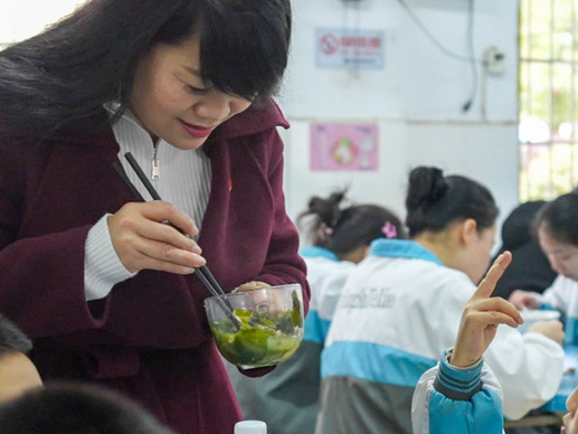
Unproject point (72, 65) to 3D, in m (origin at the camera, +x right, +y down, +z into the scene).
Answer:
(-0.29, -0.20, 1.43)

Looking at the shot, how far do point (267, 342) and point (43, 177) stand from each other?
371 mm

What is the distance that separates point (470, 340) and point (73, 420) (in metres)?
0.97

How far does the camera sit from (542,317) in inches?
138

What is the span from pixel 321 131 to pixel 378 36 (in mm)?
576

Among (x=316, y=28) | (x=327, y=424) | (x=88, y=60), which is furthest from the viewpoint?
(x=316, y=28)

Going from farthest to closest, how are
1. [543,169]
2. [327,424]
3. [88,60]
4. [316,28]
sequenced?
[543,169] → [316,28] → [327,424] → [88,60]

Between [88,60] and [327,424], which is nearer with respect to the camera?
[88,60]

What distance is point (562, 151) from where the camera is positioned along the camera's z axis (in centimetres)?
620

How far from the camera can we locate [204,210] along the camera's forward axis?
1574 mm

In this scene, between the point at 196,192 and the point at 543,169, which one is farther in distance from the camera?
the point at 543,169

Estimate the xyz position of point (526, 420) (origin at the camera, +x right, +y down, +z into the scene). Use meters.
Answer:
(0.67, 0.58, 3.05)

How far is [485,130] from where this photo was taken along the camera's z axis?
5.67m

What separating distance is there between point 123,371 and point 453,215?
1623 millimetres

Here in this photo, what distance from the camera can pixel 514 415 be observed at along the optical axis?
8.84ft

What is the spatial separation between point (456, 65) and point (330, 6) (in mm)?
800

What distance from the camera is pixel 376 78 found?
17.4 feet

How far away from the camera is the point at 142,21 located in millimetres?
1386

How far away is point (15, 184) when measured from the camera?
142cm

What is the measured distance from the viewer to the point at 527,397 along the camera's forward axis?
2625mm

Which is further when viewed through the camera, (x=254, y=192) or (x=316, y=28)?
(x=316, y=28)

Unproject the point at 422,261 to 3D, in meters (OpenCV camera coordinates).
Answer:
(0.34, 0.11, 2.75)

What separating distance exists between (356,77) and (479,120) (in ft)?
2.61
